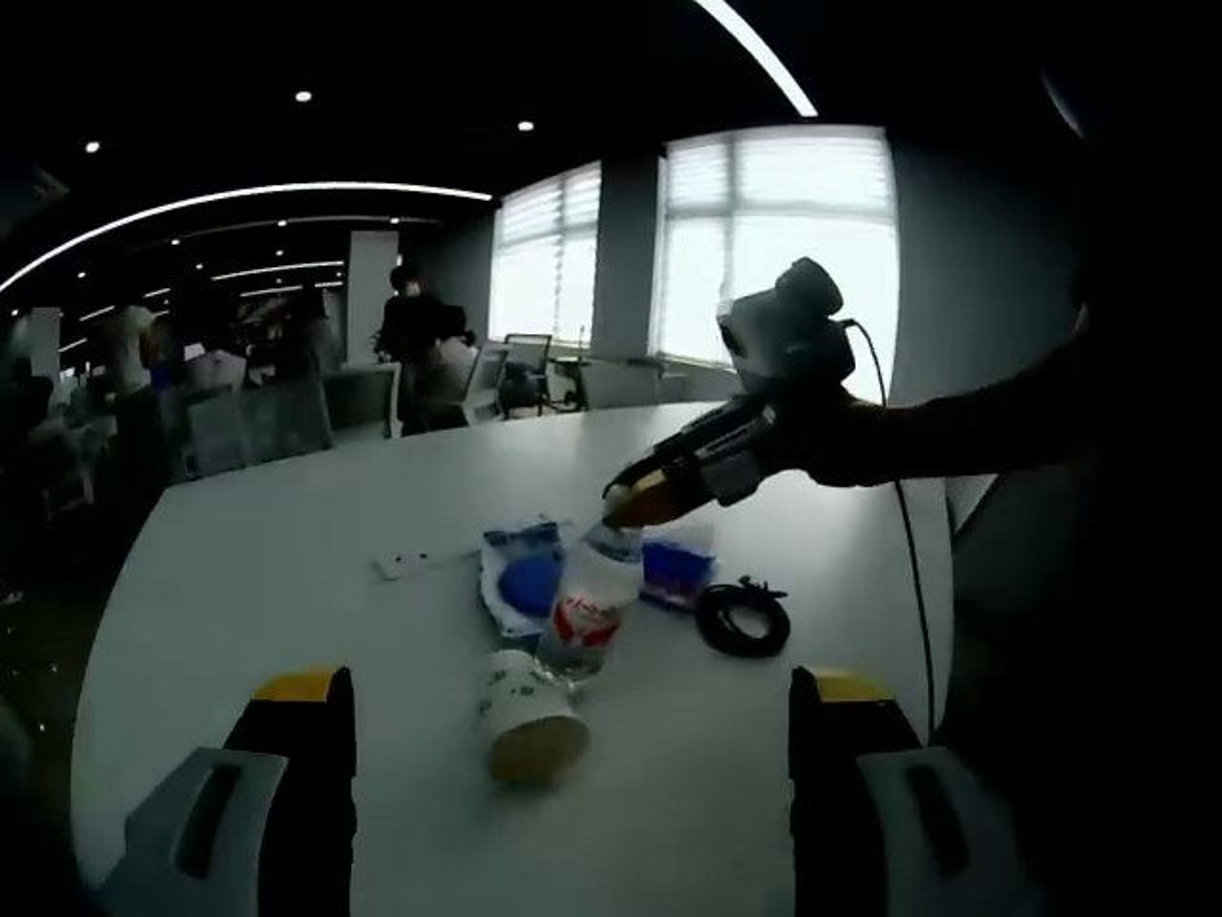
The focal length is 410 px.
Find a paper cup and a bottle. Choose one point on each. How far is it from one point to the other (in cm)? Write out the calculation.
Paper cup: pixel (537, 736), depth ≈ 21.9 cm
Bottle: pixel (600, 583), depth ≈ 25.6 cm
Difference in the image plane ≈ 10.4 cm
Depth difference = 25.6 − 21.9 = 3.7 cm
Straight-line distance = √(difference in the image plane² + depth difference²) = √(10.4² + 3.7²) = 11.0 cm
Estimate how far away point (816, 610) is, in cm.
40.2
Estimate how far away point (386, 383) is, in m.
1.57
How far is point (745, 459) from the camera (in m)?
0.22
